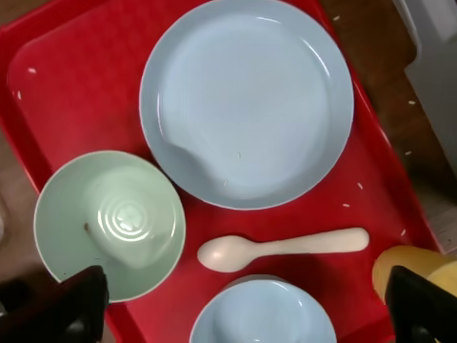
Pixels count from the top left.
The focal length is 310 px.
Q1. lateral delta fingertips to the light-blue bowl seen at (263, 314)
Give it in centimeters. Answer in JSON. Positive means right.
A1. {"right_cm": 1.4}

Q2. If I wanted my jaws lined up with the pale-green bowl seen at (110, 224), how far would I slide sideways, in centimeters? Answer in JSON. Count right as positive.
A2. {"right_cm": -12.4}

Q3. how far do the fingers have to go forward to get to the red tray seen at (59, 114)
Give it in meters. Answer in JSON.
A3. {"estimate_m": 0.205}

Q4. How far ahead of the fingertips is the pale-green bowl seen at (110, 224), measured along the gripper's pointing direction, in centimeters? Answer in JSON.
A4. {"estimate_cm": 15.8}

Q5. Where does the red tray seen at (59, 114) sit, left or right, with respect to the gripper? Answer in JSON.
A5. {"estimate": "left"}

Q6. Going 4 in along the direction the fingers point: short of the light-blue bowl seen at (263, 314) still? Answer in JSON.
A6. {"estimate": true}

